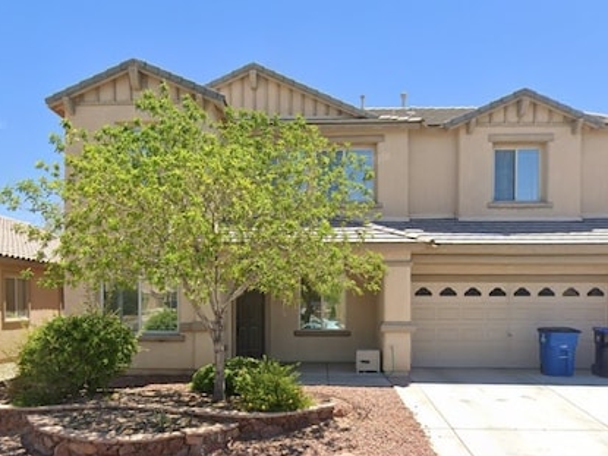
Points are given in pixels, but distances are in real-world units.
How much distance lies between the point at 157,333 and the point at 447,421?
6443mm

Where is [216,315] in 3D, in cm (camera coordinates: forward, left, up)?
(711, 136, -138)

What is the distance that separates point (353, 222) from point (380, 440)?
6.04 metres

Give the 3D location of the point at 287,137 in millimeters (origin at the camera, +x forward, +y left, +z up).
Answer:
(7105, 228, 1393)

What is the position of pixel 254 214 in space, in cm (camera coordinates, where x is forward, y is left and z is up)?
(634, 67, 17)

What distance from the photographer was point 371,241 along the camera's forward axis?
380 inches

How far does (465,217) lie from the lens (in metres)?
11.5

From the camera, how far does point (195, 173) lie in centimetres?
597

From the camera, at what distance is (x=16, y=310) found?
13.7m

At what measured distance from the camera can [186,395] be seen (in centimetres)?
778

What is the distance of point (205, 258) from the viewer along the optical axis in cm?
616

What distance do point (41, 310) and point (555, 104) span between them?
1628cm

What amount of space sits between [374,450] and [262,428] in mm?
1582

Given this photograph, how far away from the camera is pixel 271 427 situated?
6179 mm

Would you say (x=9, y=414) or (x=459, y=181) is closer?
(x=9, y=414)

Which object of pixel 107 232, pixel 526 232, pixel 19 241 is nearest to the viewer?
pixel 107 232

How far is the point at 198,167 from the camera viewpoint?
5.91 meters

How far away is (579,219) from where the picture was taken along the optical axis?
440 inches

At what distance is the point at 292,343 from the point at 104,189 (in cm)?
666

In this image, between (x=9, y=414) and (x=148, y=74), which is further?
(x=148, y=74)

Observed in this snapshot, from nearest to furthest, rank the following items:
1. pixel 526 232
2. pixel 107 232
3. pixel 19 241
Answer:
pixel 107 232
pixel 526 232
pixel 19 241

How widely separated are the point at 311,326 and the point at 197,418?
559 centimetres

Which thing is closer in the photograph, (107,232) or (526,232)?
(107,232)
